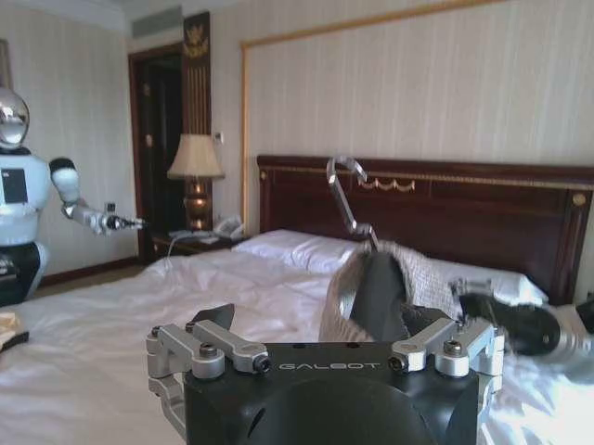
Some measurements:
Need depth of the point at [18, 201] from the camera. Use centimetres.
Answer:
145.4
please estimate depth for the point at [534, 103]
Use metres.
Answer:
1.706
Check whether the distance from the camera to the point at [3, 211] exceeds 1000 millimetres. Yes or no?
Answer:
Yes.
